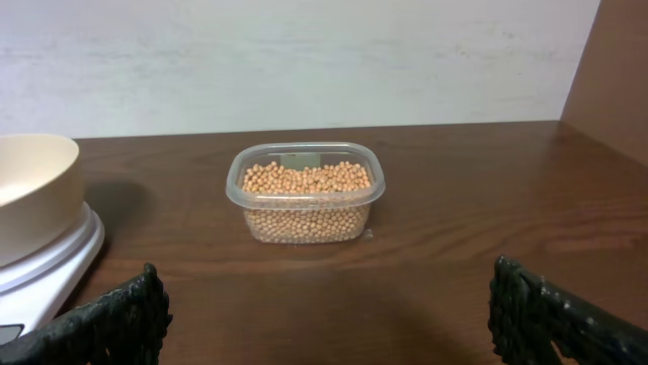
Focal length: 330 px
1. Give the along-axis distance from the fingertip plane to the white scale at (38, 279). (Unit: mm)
about 146 mm
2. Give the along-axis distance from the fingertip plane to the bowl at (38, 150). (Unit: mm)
about 250 mm
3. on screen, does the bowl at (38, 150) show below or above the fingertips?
above
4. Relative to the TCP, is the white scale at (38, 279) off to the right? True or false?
false
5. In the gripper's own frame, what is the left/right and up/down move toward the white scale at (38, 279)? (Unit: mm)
left by 243 mm and down by 122 mm
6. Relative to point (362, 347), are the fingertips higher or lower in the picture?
higher
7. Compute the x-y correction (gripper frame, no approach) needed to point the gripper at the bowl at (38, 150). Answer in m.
left by 0.298 m and down by 0.042 m
